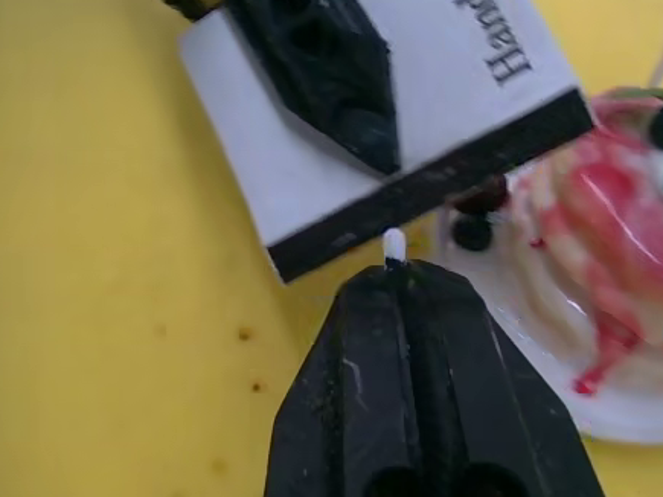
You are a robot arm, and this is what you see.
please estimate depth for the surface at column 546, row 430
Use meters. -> 0.063 m
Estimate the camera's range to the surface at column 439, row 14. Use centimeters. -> 13.1 cm
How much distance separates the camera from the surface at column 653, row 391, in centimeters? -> 18.9 cm
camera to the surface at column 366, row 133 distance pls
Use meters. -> 0.129 m
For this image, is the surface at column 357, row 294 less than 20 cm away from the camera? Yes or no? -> Yes
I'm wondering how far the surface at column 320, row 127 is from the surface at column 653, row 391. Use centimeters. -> 14.1 cm
